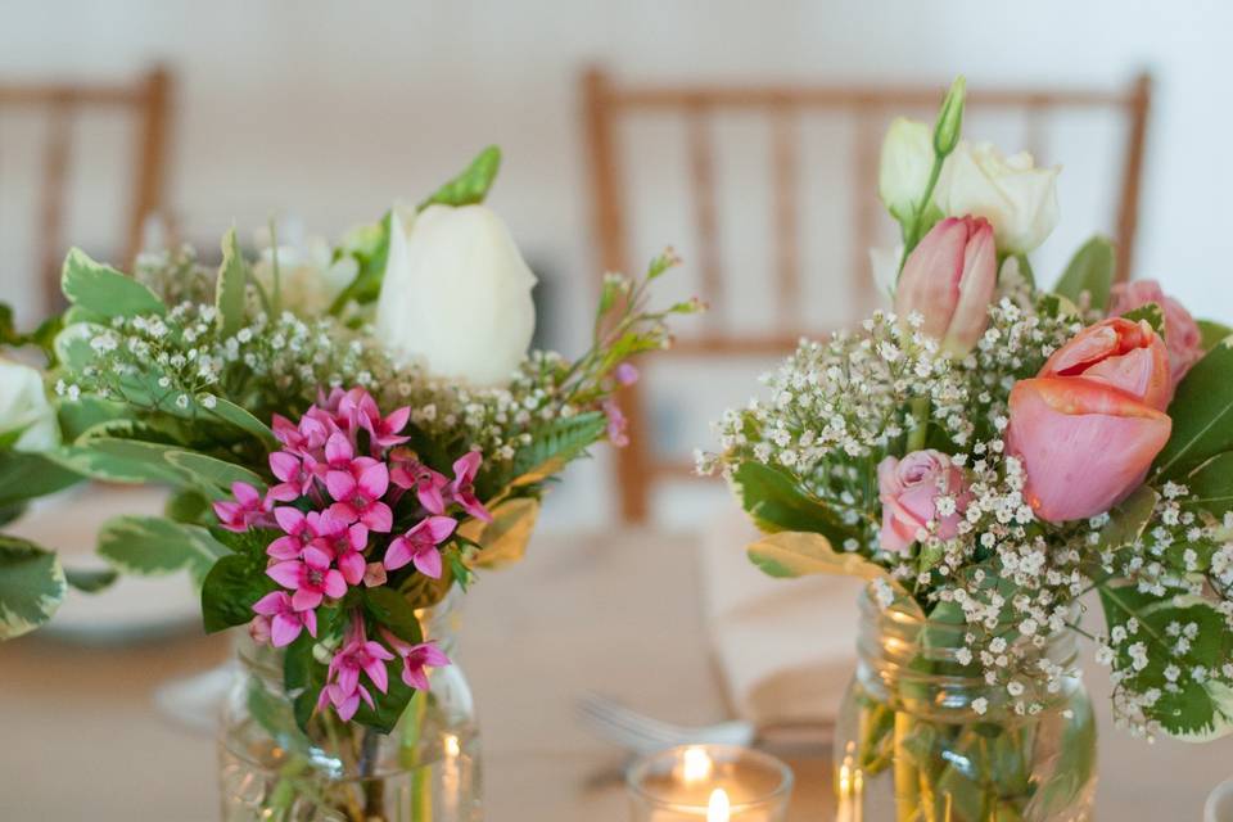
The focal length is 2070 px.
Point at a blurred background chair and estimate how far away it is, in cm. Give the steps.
Pixel: (793, 211)
Opposite edges: (600, 269), (1147, 76)
Apparent span = sqrt((1147 - 600)^2 + (269 - 76)^2) = 580 px
True span ≈ 42.0 cm
Depth = focal length * true span / apparent span = 2070 * 42.0 / 580 = 149.9 cm
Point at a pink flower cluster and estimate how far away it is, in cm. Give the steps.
Pixel: (348, 532)
Opposite edges: (341, 714), (356, 388)
Apparent span = sqrt((356 - 341)^2 + (714 - 388)^2) = 326 px
True span ≈ 10.7 cm
Depth = focal length * true span / apparent span = 2070 * 10.7 / 326 = 67.9 cm
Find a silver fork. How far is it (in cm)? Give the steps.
Pixel: (654, 728)
Opposite edges: (579, 716), (752, 741)
Apparent span = sqrt((752 - 579)^2 + (741 - 716)^2) = 175 px
True span ≈ 7.4 cm
Depth = focal length * true span / apparent span = 2070 * 7.4 / 175 = 87.5 cm
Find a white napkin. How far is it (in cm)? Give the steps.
Pixel: (775, 632)
Opposite edges: (713, 524), (829, 719)
Apparent span = sqrt((829 - 713)^2 + (719 - 524)^2) = 227 px
True span ≈ 10.2 cm
Depth = focal length * true span / apparent span = 2070 * 10.2 / 227 = 93.0 cm
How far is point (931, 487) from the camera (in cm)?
67.6
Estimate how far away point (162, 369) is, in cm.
69.4
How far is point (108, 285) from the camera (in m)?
0.724
